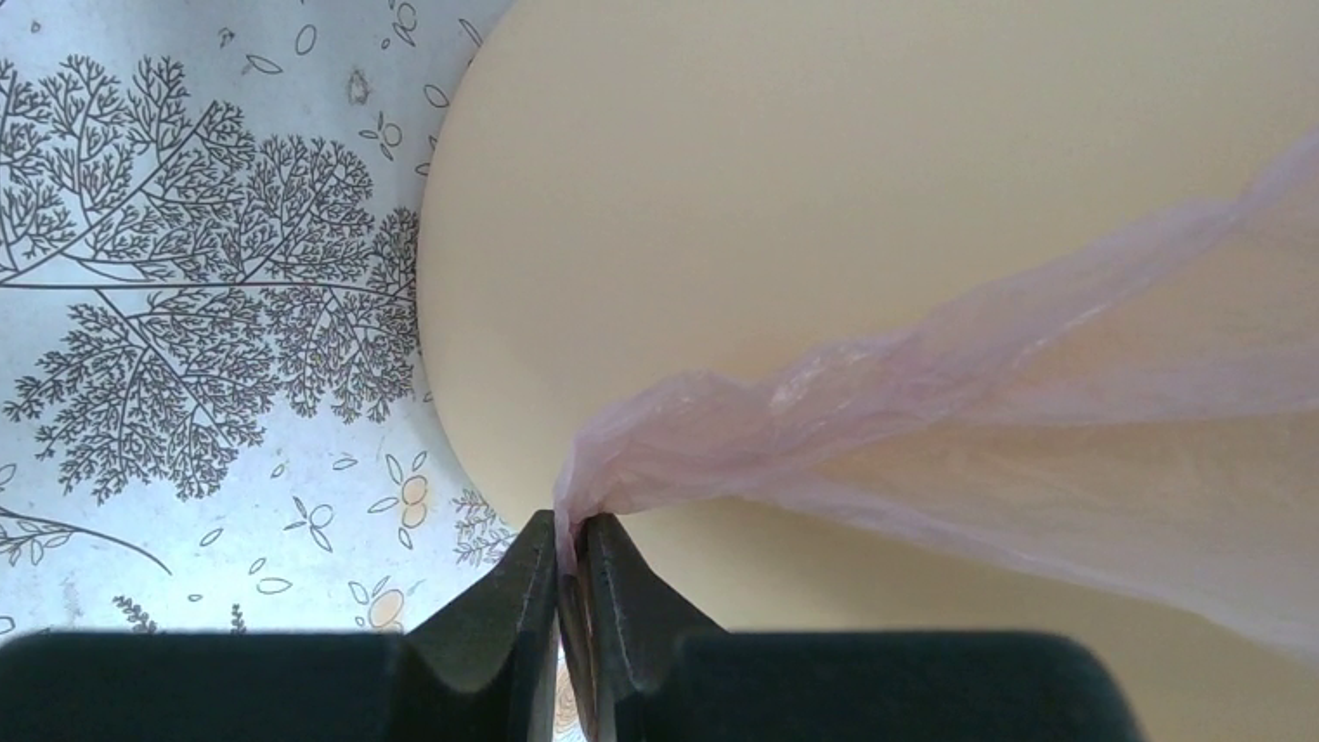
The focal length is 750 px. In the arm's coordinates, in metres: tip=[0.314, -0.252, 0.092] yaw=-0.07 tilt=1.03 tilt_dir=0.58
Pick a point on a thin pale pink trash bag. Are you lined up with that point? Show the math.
Thin pale pink trash bag: pixel (959, 399)
Spot straight below the gripper: (334, 435)
Error right in the picture: about 0.025 m
Error up in the picture: about 0.030 m
Picture right, in the arm's axes = (cos(yaw), sin(yaw)) = (cos(-0.07), sin(-0.07)) = (0.998, -0.070)
Picture up, in the arm's axes = (-sin(yaw), cos(yaw)) = (0.070, 0.998)
Move = error right * picture right + error up * picture up = 0.025 * (0.998, -0.070) + 0.030 * (0.070, 0.998) = (0.027, 0.028) m
Target = tip + move = (0.314, -0.252) + (0.027, 0.028) = (0.341, -0.224) m
Distance to move = sqrt(0.027^2 + 0.028^2) = 0.039 m
Lined up (within 0.02 m)? 0.039 >= 0.02, so no
